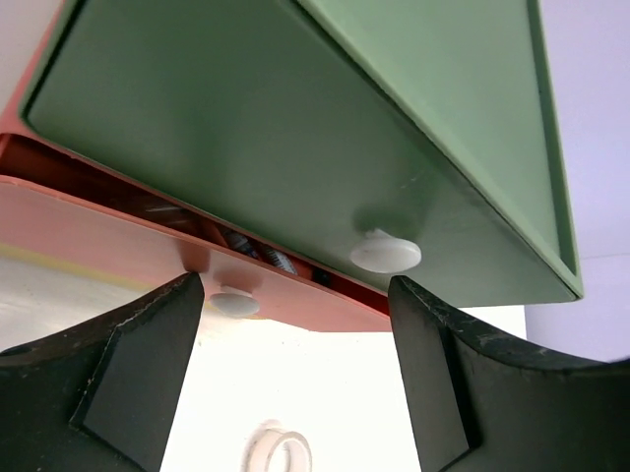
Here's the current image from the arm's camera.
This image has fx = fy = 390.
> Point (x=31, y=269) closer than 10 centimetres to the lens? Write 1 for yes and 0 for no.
0
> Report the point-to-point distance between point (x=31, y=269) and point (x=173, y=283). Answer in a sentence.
The distance separating point (x=31, y=269) and point (x=173, y=283) is roughly 12.8 centimetres.
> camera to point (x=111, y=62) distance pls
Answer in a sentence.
The scene depth at point (x=111, y=62) is 6.5 centimetres.
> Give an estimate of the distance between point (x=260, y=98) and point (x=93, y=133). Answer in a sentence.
Measured point to point, point (x=260, y=98) and point (x=93, y=133) are 4.0 centimetres apart.
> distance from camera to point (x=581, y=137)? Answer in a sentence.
The range from the camera to point (x=581, y=137) is 54.9 centimetres.
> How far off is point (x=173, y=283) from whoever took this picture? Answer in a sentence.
The camera is separated from point (x=173, y=283) by 12.9 centimetres.
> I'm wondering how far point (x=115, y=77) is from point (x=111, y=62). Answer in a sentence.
Point (x=111, y=62) and point (x=115, y=77) are 0.3 centimetres apart.
